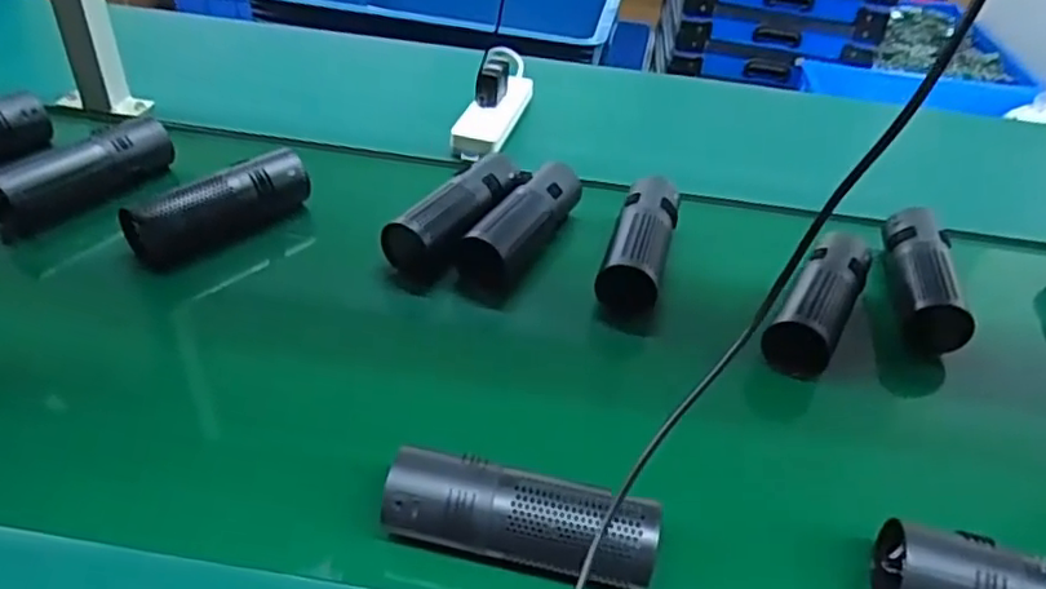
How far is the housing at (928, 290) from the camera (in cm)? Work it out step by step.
Opposite edges: (901, 210), (947, 353)
Real size ≈ 14.3 cm
Size in the image = √((947 - 901)² + (353 - 210)²) = 150 px
Focal length ≈ 740 px
Distance = focal length × real size / size in the image = 740 × 14.3 / 150 = 70.5 cm
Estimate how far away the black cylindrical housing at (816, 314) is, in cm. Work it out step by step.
Opposite edges: (854, 234), (784, 374)
Real size ≈ 14.0 cm
Size in the image = √((854 - 784)² + (374 - 234)²) = 157 px
Distance = focal length × real size / size in the image = 740 × 14.0 / 157 = 66.0 cm
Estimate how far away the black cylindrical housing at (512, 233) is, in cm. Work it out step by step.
Opposite edges: (574, 171), (468, 277)
Real size ≈ 14.4 cm
Size in the image = √((574 - 468)² + (277 - 171)²) = 150 px
Distance = focal length × real size / size in the image = 740 × 14.4 / 150 = 71.0 cm
